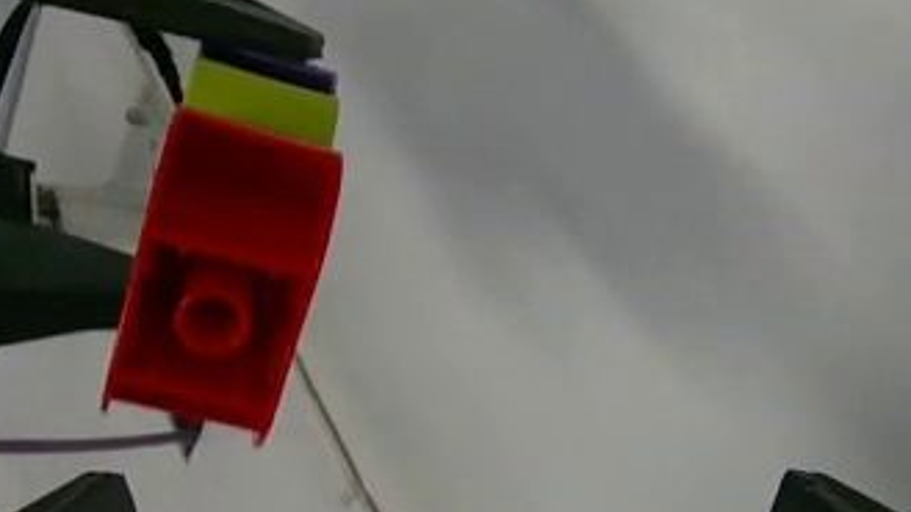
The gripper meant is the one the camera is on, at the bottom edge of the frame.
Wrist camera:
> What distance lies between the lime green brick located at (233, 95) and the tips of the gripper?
That's about 11 centimetres.
